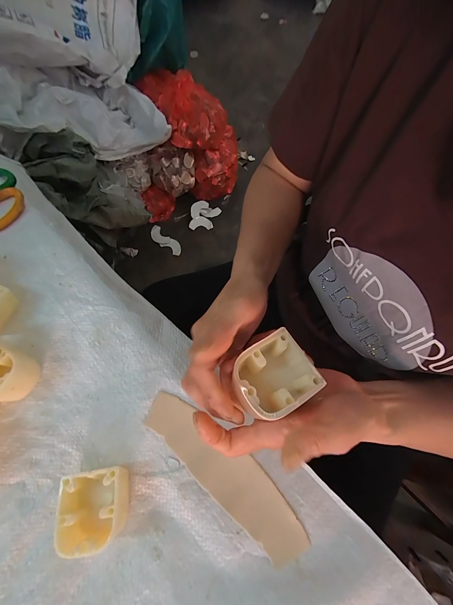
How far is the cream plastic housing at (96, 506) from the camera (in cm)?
22.1
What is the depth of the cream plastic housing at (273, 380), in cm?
19.0
